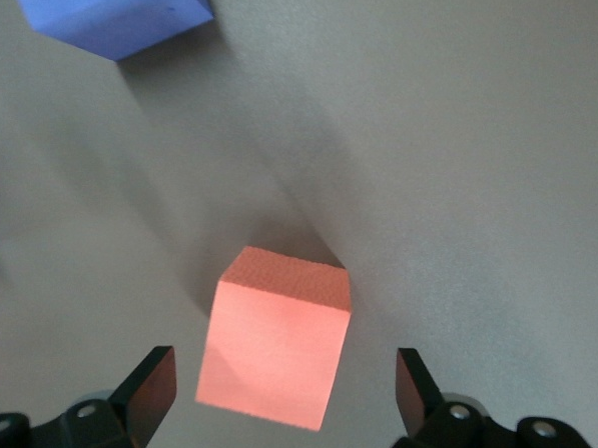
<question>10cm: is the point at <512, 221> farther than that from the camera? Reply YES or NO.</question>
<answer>YES</answer>
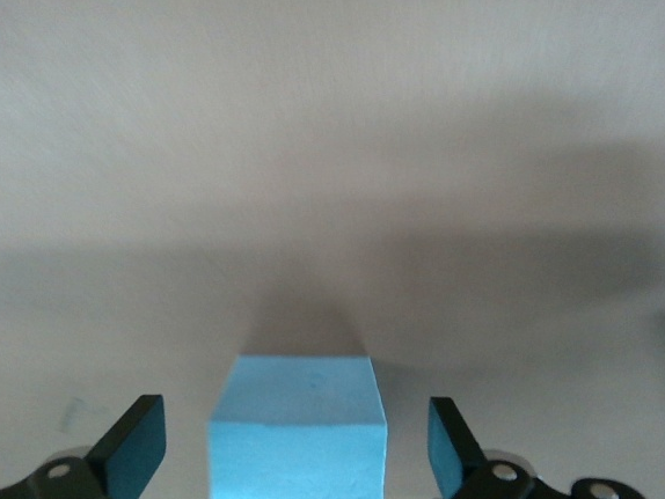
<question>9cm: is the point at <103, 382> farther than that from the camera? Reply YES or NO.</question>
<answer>YES</answer>
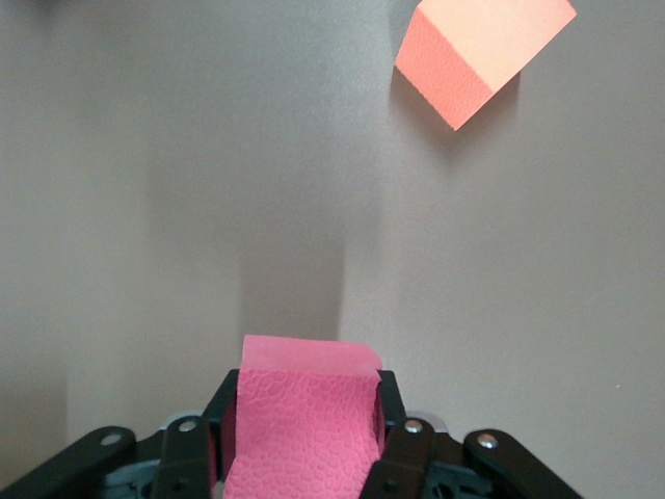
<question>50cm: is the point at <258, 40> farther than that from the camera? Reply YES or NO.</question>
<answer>NO</answer>
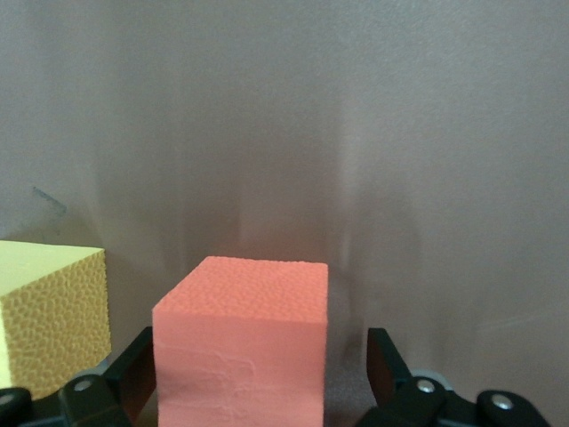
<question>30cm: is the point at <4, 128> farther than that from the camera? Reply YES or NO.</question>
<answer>NO</answer>
